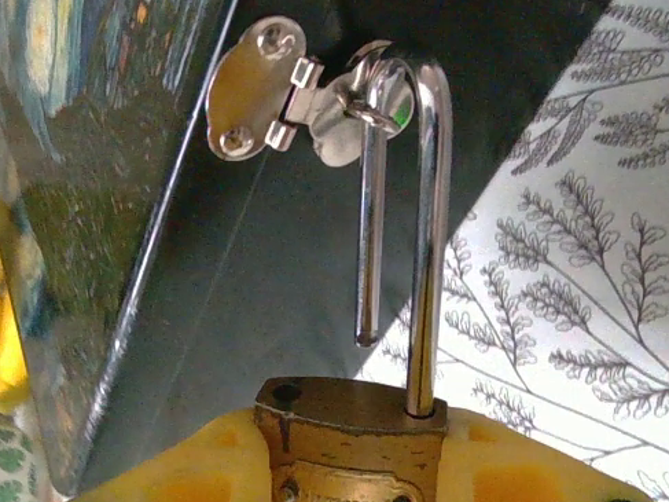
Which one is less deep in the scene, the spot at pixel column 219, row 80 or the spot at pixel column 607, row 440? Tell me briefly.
The spot at pixel column 219, row 80 is the nearer one.
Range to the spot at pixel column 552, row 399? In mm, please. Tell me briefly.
Close to 126 millimeters.
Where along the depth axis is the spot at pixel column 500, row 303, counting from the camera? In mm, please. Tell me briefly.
Roughly 136 millimeters.
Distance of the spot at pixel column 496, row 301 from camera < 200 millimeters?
yes
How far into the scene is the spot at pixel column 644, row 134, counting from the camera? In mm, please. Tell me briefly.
Approximately 108 millimeters.
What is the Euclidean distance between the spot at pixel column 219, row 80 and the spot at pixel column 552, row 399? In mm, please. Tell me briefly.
My estimate is 103 millimeters.
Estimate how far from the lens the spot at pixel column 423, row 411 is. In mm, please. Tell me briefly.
About 85 millimeters from the camera.
